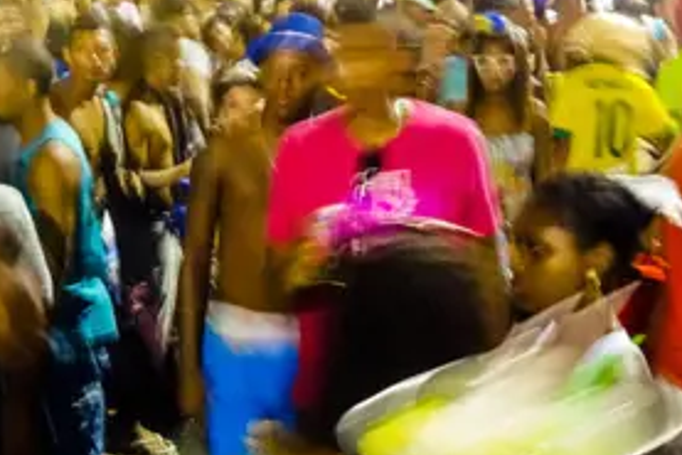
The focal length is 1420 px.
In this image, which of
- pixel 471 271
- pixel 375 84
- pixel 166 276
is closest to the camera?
pixel 471 271

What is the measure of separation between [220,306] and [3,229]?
699mm

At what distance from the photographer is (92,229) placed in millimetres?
5195

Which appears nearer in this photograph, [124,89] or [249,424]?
[249,424]

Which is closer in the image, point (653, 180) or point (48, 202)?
point (653, 180)

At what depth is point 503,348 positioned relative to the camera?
8.16ft

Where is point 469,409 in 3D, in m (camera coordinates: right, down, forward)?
(0.20, 0.28, 2.19)

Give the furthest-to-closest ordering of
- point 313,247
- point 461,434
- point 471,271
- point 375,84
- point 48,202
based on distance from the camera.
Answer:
point 48,202, point 375,84, point 313,247, point 471,271, point 461,434

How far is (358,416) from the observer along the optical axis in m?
2.28

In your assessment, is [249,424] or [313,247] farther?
[249,424]

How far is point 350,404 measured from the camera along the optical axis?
247 centimetres

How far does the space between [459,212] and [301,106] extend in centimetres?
153

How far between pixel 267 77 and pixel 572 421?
337 cm

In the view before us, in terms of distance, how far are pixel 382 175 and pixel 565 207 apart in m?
0.57

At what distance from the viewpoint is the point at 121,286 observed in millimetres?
6945

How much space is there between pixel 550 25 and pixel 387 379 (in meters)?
8.89

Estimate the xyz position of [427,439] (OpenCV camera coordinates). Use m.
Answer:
(0.13, 0.32, 2.14)

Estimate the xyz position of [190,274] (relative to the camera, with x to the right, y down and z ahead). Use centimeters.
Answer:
(-50, 15, 473)

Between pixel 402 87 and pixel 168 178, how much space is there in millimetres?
3044

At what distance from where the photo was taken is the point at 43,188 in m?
5.06

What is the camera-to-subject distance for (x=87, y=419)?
17.2ft

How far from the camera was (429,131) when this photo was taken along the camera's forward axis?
399 cm

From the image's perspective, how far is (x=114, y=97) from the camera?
7192mm
